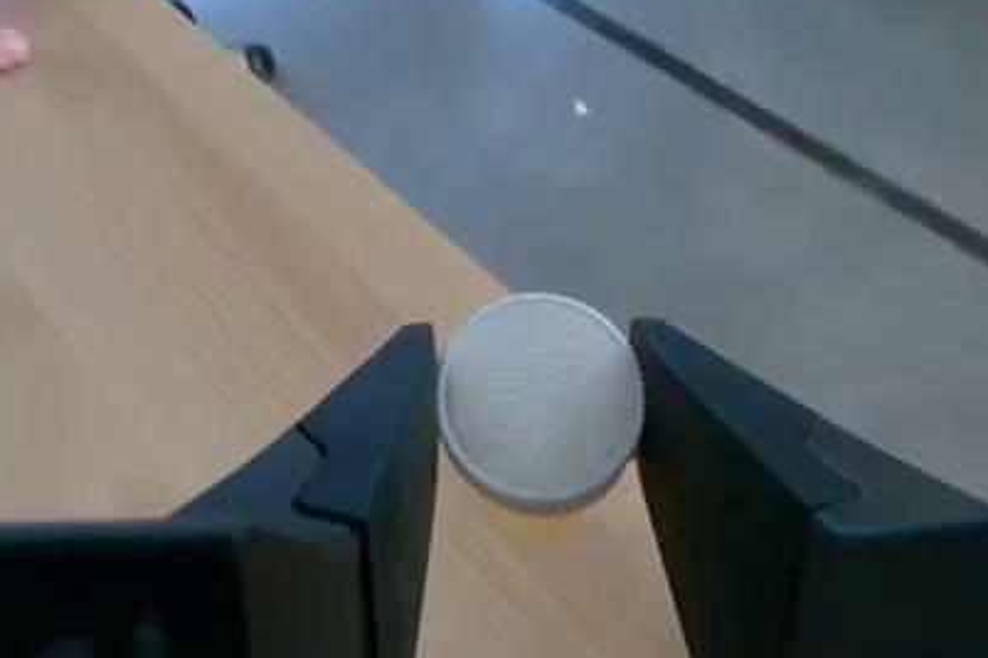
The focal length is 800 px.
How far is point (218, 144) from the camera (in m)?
0.302
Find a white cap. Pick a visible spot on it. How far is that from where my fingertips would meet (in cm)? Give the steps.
Where the fingertips would meet: at (540, 354), depth ≈ 10.9 cm
White cap: at (538, 378), depth ≈ 9.8 cm
Ahead = object depth - fingertip depth = 9.8 - 10.9 = -1.1 cm
Right of the fingertips ≈ -0.1 cm
Down from the fingertips ≈ 0.1 cm
Straight-line distance = sqrt(ahead^2 + right^2 + down^2) = sqrt((-1.1)^2 + (-0.1)^2 + 0.1^2) = 1.1 cm
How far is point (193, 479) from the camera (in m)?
0.217
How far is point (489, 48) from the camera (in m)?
1.919
